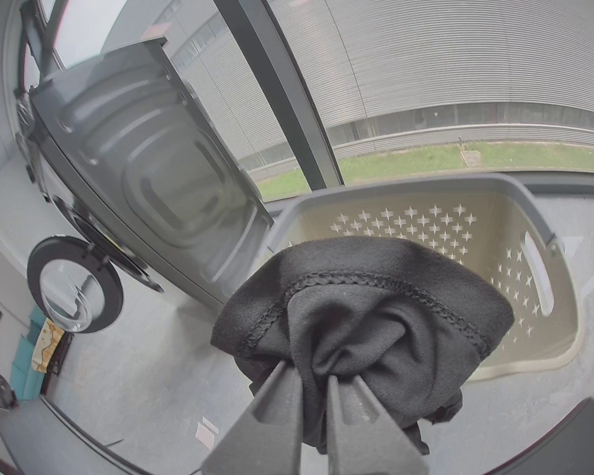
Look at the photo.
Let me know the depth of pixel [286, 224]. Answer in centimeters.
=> Estimated at 34.1 centimeters.
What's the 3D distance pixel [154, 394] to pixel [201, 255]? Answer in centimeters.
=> Around 73.0 centimeters, point to point.
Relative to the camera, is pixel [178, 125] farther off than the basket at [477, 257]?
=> Yes
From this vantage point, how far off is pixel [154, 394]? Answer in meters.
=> 0.593 meters, roughly.
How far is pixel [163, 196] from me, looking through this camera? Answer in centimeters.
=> Pixel [163, 196] sits about 39.2 centimeters away.
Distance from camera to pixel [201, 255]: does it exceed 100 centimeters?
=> No
